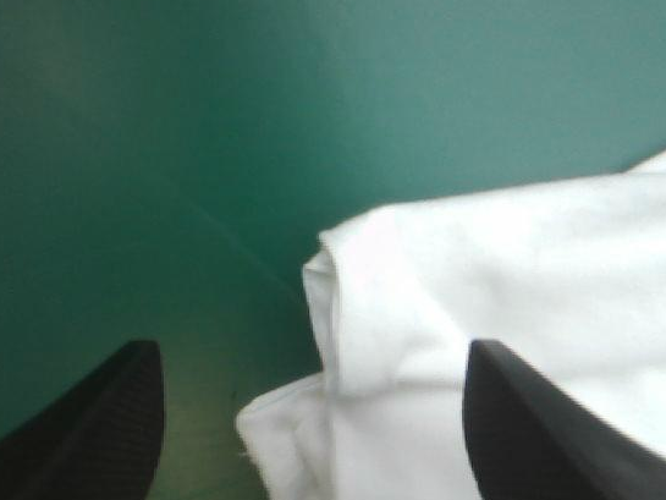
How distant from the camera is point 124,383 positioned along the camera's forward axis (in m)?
0.10

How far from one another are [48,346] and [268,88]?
11.0cm

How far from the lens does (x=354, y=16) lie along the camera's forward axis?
0.18m

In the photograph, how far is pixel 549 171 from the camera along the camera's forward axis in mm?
173

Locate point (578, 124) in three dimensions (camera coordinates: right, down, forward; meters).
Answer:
(0.068, -0.035, 0.171)

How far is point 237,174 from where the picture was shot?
0.606ft

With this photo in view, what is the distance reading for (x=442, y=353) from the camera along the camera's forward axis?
0.17 m

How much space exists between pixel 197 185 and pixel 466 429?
4.33 inches

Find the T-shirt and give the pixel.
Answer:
(537, 268)

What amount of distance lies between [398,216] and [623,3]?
0.08m

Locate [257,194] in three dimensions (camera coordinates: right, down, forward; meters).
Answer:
(-0.023, -0.017, 0.184)

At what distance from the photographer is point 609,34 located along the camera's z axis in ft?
0.55

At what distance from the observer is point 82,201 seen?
0.19m

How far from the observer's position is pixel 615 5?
16.7cm

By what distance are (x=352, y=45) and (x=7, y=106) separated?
0.11m
